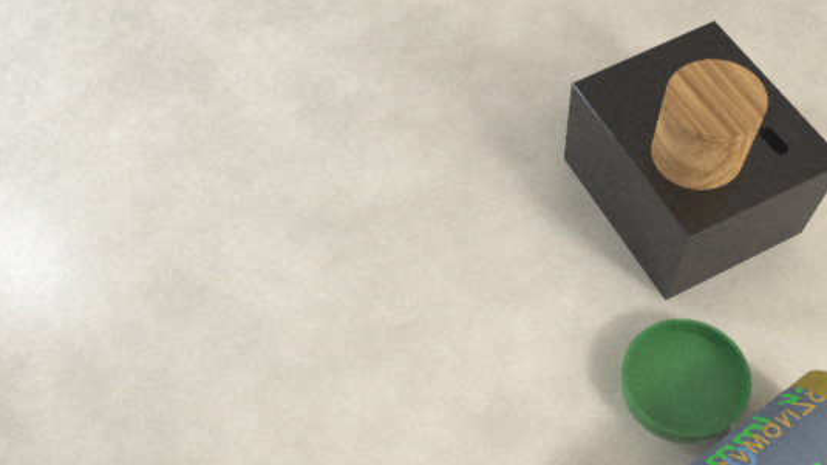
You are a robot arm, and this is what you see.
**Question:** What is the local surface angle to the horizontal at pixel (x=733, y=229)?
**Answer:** 90 degrees

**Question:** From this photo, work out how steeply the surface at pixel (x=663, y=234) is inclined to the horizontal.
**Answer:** 90 degrees

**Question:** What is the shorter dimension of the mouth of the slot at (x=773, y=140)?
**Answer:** 8 millimetres

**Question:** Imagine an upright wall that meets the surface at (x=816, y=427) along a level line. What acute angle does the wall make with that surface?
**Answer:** 85 degrees

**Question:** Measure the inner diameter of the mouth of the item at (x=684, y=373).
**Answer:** 64 millimetres

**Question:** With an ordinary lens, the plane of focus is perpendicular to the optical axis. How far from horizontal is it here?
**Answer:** 32 degrees

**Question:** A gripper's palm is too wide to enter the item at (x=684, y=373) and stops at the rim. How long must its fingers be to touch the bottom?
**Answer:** 11 millimetres

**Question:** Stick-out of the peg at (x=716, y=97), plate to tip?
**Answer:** 43 millimetres

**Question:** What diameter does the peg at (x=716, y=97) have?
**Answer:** 48 millimetres

